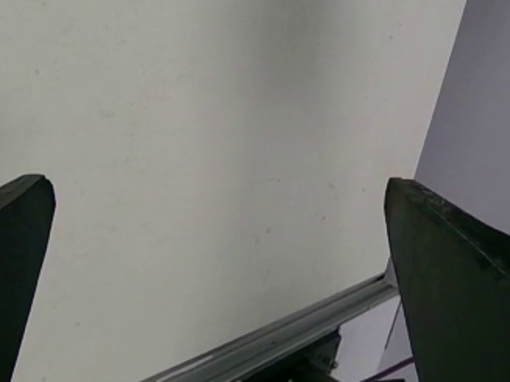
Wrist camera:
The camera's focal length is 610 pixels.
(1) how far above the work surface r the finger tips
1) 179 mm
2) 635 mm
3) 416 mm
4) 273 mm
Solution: 1)
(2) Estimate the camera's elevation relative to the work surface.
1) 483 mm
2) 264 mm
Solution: 2)
